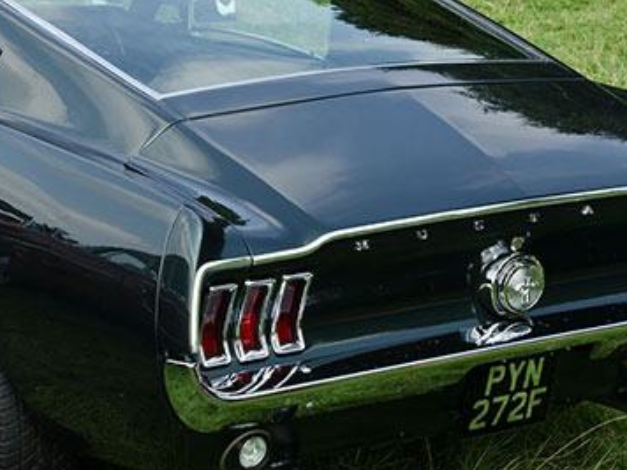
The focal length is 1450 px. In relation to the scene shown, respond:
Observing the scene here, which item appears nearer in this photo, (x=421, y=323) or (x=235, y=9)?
(x=421, y=323)

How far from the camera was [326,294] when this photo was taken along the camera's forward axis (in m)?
2.77

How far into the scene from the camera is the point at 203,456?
2.75m

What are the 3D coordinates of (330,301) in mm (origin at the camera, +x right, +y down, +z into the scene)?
(31, 127, 2776)

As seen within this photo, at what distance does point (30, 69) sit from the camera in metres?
3.29

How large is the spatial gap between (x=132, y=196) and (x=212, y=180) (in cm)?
16

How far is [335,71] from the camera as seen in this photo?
3440mm

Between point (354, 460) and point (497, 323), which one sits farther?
point (354, 460)

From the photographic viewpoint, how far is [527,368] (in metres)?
3.04

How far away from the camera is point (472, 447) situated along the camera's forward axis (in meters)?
3.76

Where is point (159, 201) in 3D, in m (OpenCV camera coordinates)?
(-0.29, -0.06, 2.77)

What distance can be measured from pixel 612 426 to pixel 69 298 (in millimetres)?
1767

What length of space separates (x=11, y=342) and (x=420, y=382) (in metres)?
0.84

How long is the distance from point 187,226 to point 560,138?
997 millimetres

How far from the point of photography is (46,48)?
10.8 ft

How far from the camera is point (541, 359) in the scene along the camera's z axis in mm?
3048

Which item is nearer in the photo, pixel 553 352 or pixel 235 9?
pixel 553 352

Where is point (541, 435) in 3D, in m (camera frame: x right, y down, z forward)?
(0.60, 0.53, 3.90)

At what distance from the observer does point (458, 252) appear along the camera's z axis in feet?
9.50

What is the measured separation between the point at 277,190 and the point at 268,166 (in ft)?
0.38

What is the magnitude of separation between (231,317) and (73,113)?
744 millimetres
